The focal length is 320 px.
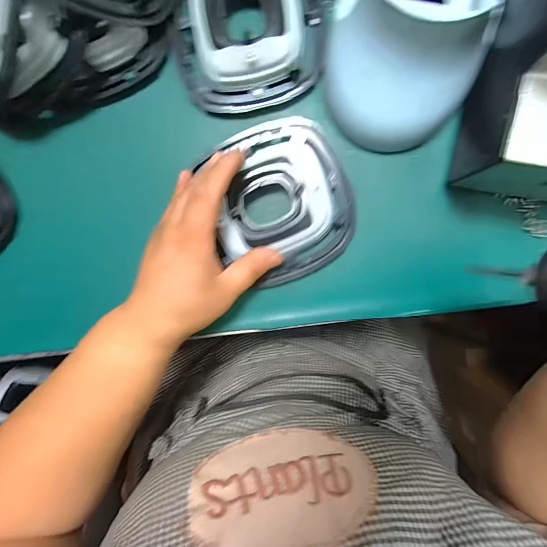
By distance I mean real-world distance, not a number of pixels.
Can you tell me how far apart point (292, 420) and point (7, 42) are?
0.382m

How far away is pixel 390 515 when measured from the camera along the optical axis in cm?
19.1

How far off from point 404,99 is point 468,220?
11.5 cm

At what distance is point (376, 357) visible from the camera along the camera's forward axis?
450 millimetres

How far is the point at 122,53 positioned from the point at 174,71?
0.048 metres

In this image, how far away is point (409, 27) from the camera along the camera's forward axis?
206mm

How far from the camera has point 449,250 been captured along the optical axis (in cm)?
28.1

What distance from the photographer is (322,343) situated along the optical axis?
448 mm

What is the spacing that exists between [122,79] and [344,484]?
0.373m

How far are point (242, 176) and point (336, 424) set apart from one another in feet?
0.747

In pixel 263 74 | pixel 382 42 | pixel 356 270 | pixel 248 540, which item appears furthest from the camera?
pixel 356 270

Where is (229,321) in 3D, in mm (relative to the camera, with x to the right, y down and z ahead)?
(-40, 44, 287)

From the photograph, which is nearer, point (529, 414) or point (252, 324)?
point (529, 414)

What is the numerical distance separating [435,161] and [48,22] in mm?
330

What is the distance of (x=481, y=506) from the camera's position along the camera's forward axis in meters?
0.204

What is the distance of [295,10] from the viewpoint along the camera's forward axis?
0.852 feet

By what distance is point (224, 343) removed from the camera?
1.627 feet

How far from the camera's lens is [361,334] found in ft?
1.559

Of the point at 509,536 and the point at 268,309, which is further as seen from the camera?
the point at 268,309

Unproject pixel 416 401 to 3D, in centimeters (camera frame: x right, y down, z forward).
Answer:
(19.3, 17.3, 42.5)

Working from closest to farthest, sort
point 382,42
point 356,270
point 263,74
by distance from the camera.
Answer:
point 382,42, point 263,74, point 356,270

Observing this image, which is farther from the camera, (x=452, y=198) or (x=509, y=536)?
(x=452, y=198)

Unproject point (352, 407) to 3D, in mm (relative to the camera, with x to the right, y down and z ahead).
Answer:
(78, 133, 313)
